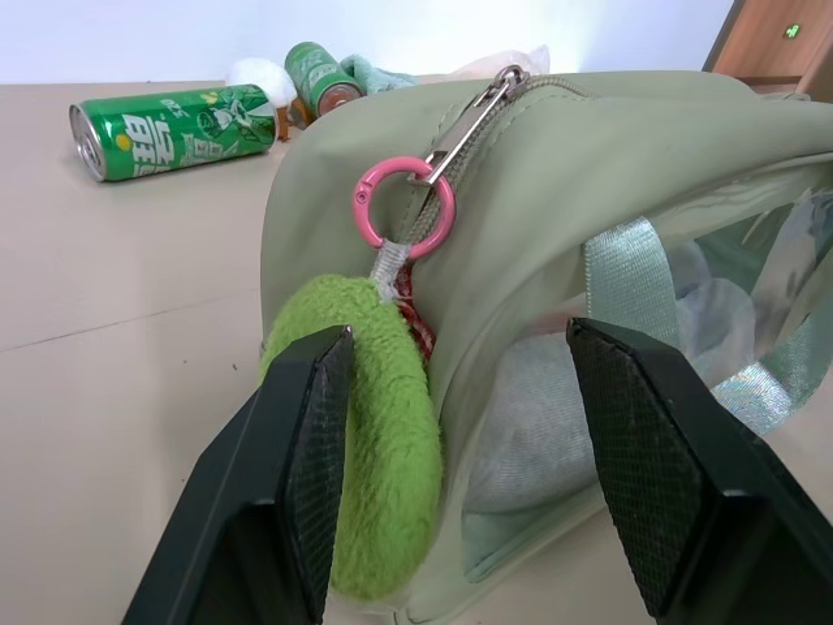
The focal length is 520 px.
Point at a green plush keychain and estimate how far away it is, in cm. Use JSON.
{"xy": [395, 455], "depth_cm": 9.3}
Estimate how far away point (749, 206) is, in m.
0.128
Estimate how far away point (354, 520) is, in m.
0.092
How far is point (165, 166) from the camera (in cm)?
37.4
